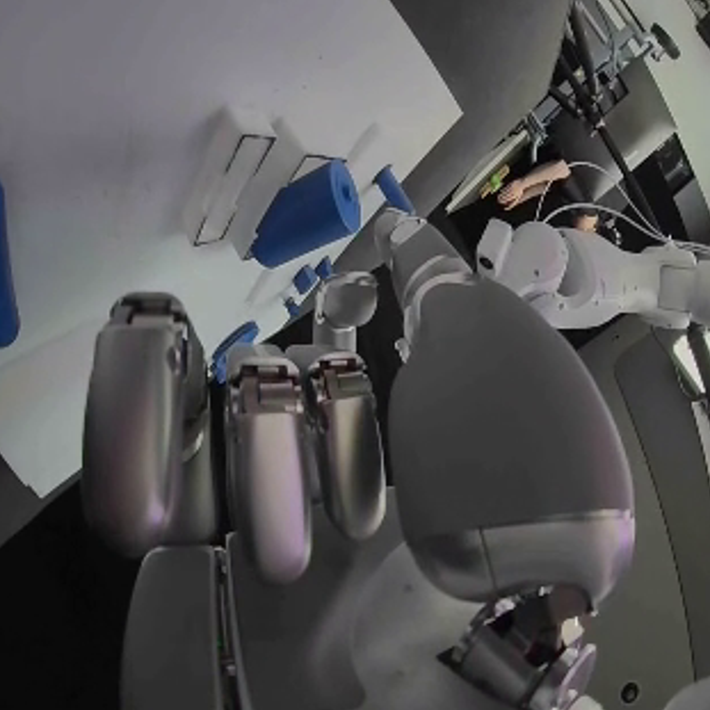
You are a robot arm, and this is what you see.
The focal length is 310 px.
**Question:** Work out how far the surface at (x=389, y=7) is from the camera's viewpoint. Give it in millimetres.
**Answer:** 101 mm

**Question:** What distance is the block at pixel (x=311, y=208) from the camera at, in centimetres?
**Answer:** 14.1 cm

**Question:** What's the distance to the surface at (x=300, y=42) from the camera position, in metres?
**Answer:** 0.092 m

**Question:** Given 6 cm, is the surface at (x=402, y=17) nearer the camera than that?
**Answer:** no

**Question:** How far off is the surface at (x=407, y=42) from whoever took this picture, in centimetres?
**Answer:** 12.9 cm

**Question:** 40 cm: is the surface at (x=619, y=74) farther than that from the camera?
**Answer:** yes

